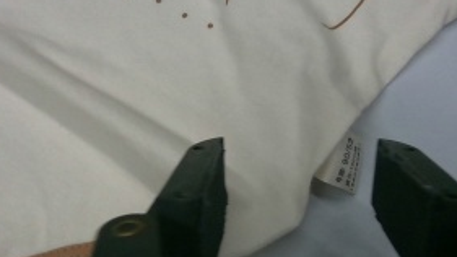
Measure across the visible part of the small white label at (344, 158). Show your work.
Real size ≈ 2.2 cm
Endpoints: (334, 186), (355, 133)
Apparent size = sqrt((355 - 334)^2 + (186 - 133)^2) = 57 px
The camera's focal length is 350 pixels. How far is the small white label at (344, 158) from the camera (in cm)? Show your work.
Depth = focal length * real size / apparent size = 350 * 2.2 / 57 = 13.5 cm
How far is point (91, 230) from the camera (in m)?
0.13
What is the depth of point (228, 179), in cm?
13.0
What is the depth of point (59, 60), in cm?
15.6
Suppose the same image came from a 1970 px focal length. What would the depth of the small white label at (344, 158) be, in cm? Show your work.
Depth = focal length * real size / apparent size = 1970 * 2.2 / 57 = 76.0 cm
